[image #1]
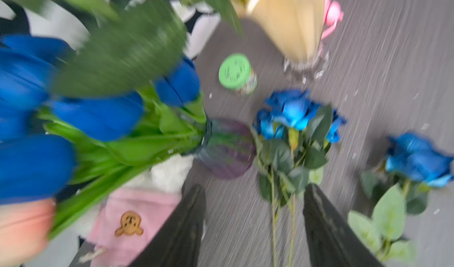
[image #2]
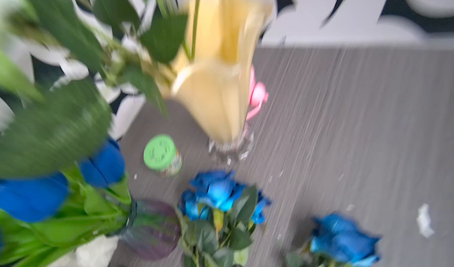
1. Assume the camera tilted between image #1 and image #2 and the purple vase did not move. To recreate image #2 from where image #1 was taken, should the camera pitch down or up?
up
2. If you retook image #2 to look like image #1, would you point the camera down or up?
down
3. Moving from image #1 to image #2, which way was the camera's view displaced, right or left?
right
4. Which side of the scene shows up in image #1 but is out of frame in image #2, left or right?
left
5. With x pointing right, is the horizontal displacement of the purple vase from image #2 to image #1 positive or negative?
positive
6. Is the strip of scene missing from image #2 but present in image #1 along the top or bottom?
bottom
